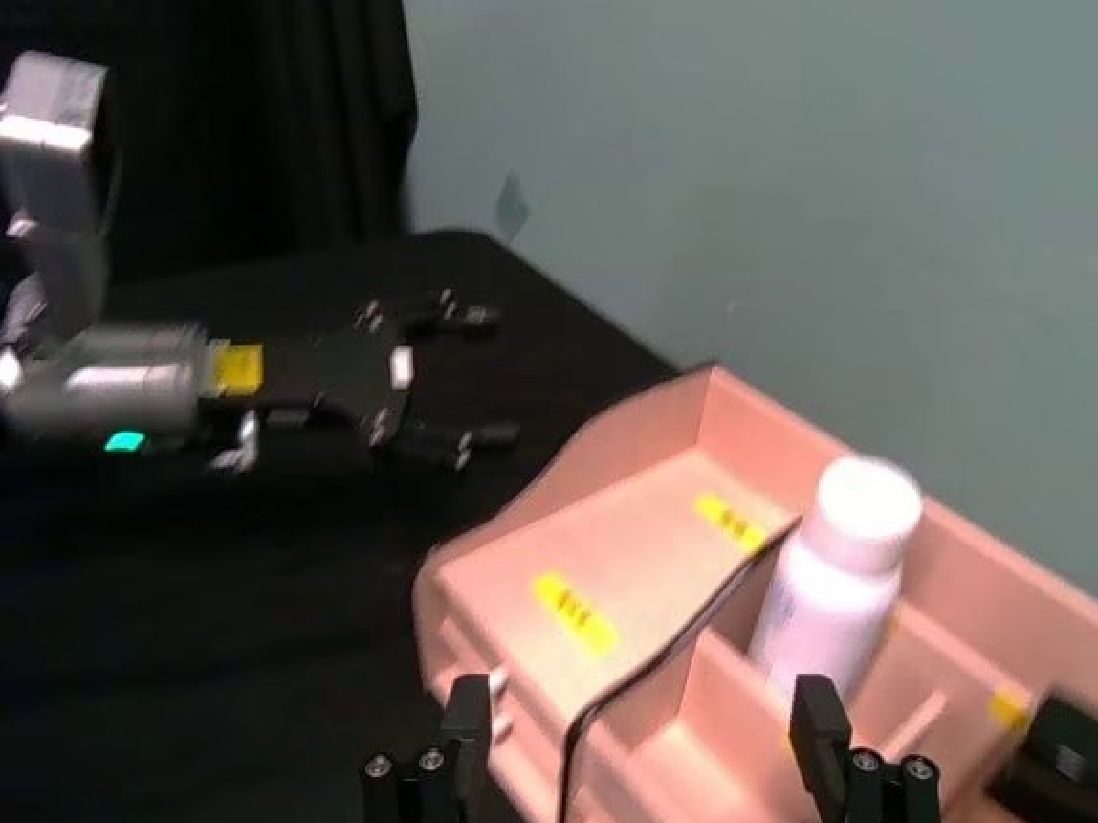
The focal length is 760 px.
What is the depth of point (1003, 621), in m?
0.322
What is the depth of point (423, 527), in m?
0.491
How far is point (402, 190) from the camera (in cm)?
104.4
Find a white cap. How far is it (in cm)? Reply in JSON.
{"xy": [861, 525], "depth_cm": 24.1}
